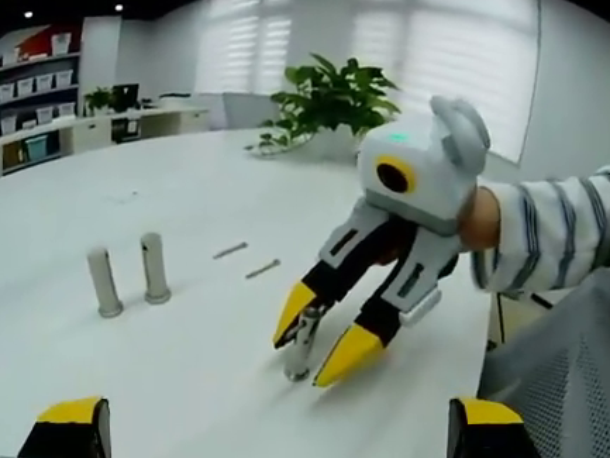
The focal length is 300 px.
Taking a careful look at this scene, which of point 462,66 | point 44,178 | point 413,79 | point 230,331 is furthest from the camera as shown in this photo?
point 413,79

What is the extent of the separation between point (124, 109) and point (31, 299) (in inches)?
139.53

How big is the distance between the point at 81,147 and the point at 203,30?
2488 millimetres

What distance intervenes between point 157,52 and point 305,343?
5.486 metres

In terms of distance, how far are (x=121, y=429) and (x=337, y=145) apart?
100.2cm

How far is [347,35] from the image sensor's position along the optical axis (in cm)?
240.4

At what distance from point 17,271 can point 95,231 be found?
0.430ft

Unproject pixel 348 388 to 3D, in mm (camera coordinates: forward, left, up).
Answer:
(203, -36, -119)

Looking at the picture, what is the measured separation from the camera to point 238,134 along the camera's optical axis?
1.260 m

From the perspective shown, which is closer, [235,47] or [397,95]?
[397,95]

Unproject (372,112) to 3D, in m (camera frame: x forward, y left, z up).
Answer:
(0.955, -0.236, 0.405)

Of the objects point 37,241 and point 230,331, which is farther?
point 37,241

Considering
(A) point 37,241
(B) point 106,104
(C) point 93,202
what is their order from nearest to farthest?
(A) point 37,241, (C) point 93,202, (B) point 106,104

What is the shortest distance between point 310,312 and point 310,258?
0.181 meters

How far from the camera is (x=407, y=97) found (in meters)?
2.290

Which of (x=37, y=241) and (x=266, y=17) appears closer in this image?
(x=37, y=241)

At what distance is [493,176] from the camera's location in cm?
204.7

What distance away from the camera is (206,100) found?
3.619 meters

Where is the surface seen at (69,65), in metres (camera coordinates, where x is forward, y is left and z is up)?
(3.045, 3.482, 2.780)

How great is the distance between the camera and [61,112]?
3.220 meters

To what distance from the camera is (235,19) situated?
9.886 feet

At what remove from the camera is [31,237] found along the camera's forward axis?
305 millimetres

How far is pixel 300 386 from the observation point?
0.647 feet
